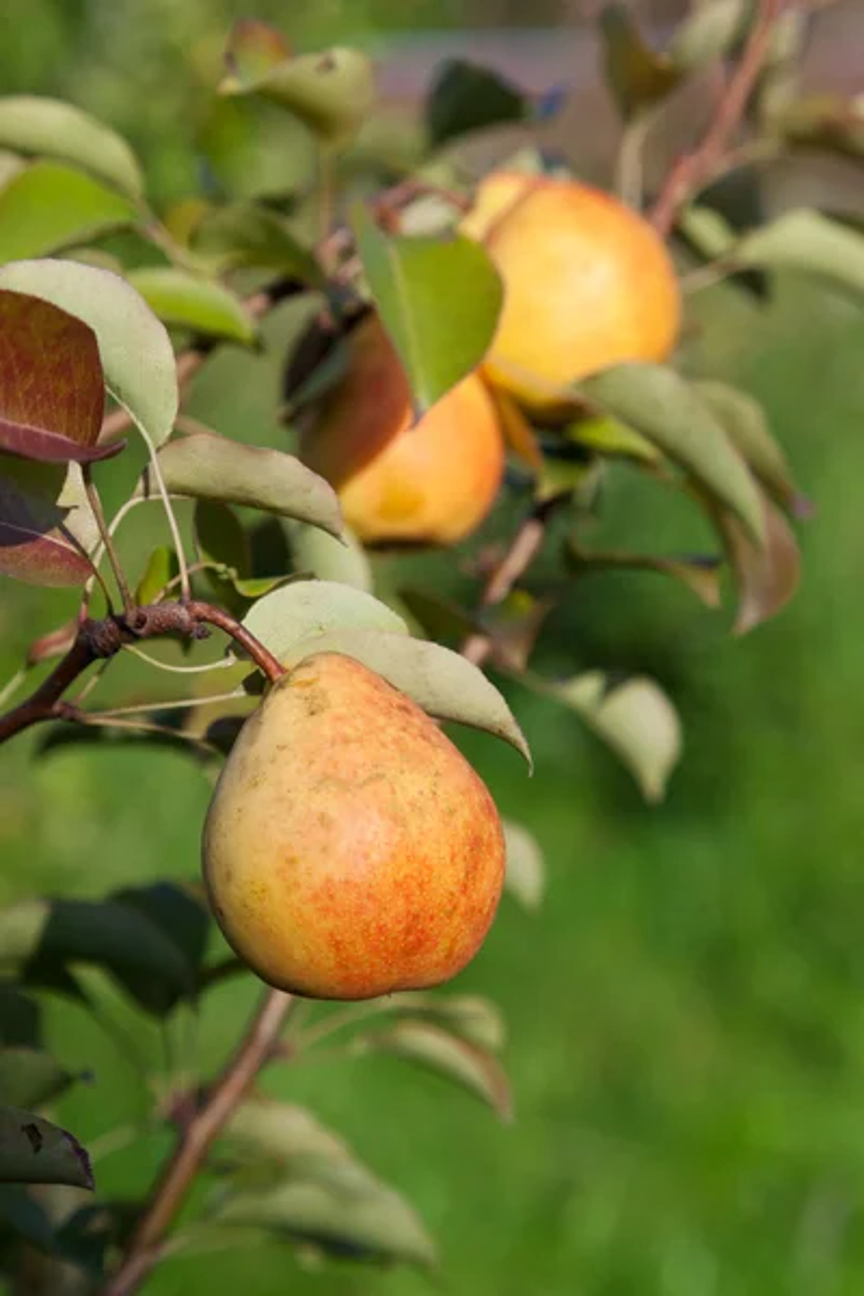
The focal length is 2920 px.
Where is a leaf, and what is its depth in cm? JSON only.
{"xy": [417, 675], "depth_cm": 66.5}
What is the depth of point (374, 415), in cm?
85.4
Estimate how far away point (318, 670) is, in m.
0.64
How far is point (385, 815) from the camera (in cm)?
62.1
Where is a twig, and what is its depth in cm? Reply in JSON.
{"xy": [199, 1141], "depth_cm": 91.4}
